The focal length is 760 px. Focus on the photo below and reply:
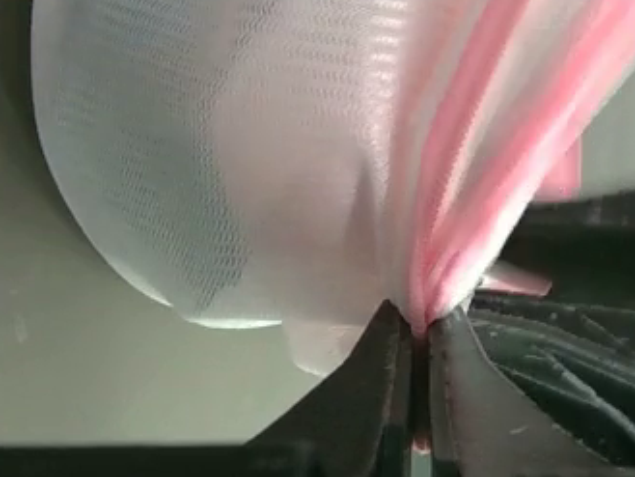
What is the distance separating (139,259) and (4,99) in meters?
0.044

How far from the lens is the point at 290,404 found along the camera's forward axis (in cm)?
9.4

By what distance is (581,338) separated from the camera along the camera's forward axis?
0.140 m

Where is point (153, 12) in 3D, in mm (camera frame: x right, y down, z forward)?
(-33, -45, 155)

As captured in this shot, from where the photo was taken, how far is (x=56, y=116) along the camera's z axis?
0.169 metres

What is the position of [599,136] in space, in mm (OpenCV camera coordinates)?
(190, -69, 488)

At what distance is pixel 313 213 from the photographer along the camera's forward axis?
0.147 m

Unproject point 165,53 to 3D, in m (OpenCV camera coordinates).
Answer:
(-0.030, -0.037, 0.155)

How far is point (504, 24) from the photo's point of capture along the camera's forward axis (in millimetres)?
125

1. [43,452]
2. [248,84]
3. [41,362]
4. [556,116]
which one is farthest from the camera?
[41,362]

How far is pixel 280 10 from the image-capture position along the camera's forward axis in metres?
0.142

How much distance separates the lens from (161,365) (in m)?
0.222

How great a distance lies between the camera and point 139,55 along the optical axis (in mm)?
157

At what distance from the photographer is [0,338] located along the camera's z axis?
0.181m

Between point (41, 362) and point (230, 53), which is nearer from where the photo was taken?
point (230, 53)

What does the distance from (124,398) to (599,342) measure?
0.133 metres

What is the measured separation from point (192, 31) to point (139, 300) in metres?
0.085

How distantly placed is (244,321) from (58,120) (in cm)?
6.0

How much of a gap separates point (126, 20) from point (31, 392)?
93 millimetres

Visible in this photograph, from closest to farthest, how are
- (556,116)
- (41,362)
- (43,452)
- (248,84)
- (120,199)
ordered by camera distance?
(43,452)
(556,116)
(248,84)
(120,199)
(41,362)

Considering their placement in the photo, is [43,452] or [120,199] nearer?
[43,452]

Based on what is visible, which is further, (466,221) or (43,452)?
(466,221)

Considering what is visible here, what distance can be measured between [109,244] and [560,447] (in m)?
0.130
